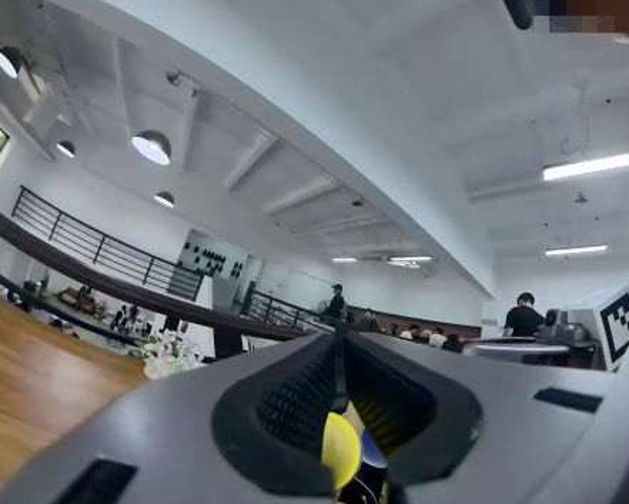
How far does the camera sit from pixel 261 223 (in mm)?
7118

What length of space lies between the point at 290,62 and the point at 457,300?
20.529 ft

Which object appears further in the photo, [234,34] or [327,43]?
[327,43]

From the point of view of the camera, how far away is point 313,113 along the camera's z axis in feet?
4.10

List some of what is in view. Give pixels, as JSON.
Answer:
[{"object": "yellow cup", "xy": [340, 449]}]

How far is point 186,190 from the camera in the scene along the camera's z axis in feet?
18.52

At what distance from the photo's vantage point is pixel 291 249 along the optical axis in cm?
773.2

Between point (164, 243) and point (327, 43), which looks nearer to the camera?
point (327, 43)

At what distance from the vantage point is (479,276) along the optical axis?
11.078 ft

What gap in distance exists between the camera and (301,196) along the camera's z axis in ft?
16.40

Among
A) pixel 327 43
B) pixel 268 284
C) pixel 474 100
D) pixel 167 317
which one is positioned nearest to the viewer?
pixel 167 317

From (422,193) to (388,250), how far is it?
421.4 centimetres

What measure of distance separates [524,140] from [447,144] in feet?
3.52

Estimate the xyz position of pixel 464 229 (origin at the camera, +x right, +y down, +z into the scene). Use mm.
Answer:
(2332, -310, 2894)

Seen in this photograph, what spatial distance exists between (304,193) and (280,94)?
3815mm

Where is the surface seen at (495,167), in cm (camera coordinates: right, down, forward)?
(269.9, -120.0, 241.6)

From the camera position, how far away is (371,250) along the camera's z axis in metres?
6.41

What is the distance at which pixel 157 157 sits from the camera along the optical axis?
2137 millimetres
